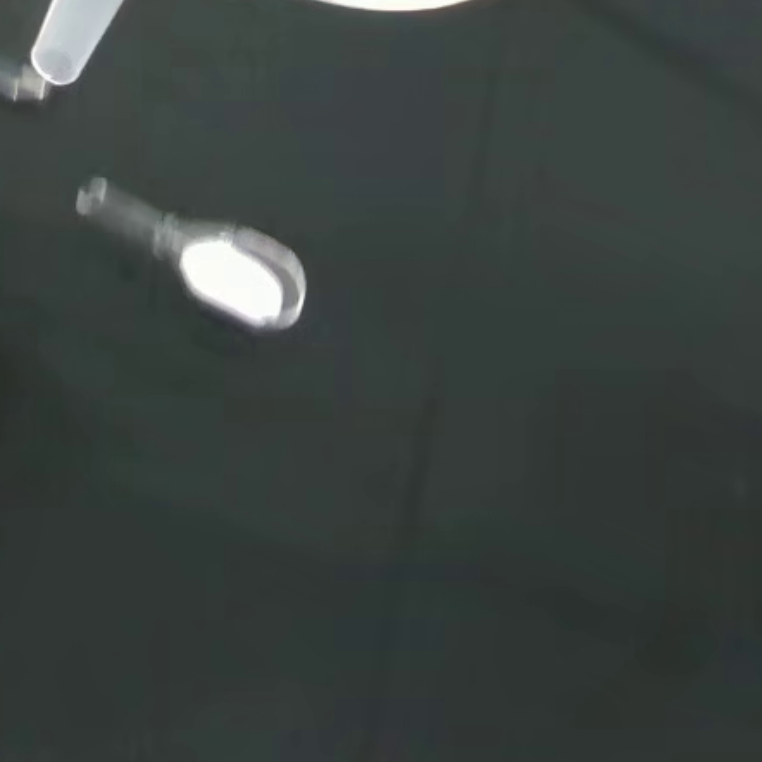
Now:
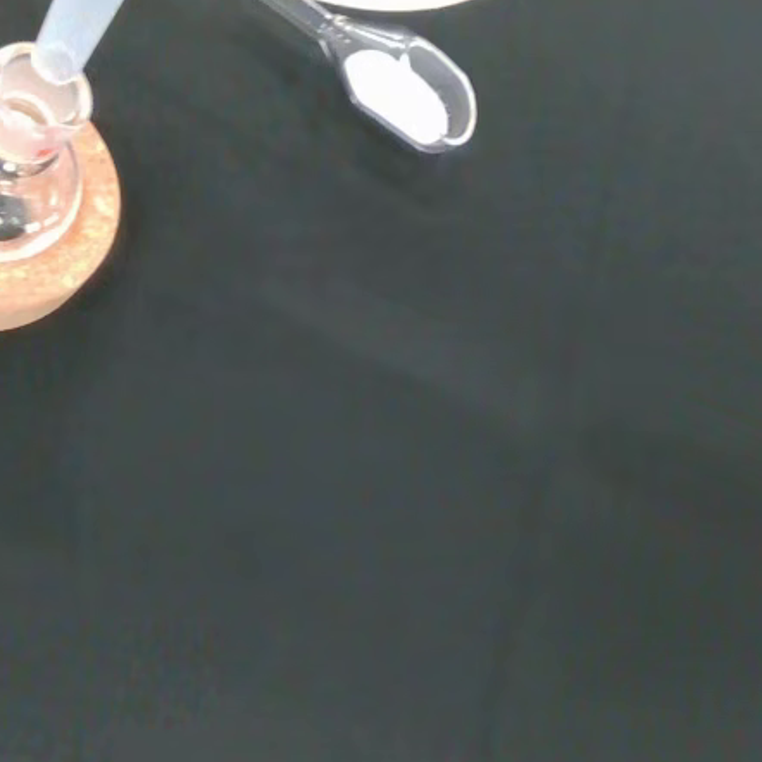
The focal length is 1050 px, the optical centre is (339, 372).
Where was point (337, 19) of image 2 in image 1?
[171, 218]
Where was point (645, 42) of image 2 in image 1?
[472, 208]
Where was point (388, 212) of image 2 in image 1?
[227, 387]
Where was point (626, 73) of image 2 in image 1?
[455, 238]
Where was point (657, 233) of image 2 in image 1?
[491, 381]
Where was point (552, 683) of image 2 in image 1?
out of view
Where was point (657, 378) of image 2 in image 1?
[497, 517]
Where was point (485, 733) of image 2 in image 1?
out of view
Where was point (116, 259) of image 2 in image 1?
out of view
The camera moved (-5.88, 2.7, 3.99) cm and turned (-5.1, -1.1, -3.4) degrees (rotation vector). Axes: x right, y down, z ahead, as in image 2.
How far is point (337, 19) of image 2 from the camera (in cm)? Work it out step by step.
Match in image 1: (171, 218)
Lens distortion: small
Corrected for the turn = (171, 218) rotated by (5.1, 1.1, 3.4) degrees = (201, 112)
Parallax in x = 201 - 337 = -136 px
Pixels from centre = 201 - 339 = -138 px
Depth = (focal length × move right - pixels from centre × move ahead) / parallax = (1050 × (-5.88) - (-138) × 3.99) / (-136) = (-6174 - (-550.62)) / (-136) = -5623.38 / (-136) = 41.3 cm
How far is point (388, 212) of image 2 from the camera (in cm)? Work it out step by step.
Match in image 1: (227, 387)
Lens distortion: small
Corrected for the turn = (227, 387) rotated by (5.1, 1.1, 3.4) degrees = (249, 287)
Parallax in x = 249 - 388 = -139 px
Pixels from centre = 249 - 339 = -90 px
Depth = (focal length × move right - pixels from centre × move ahead) / parallax = (1050 × (-5.88) - (-90) × 3.99) / (-139) = (-6174 - (-359.1)) / (-139) = -5814.9 / (-139) = 41.8 cm
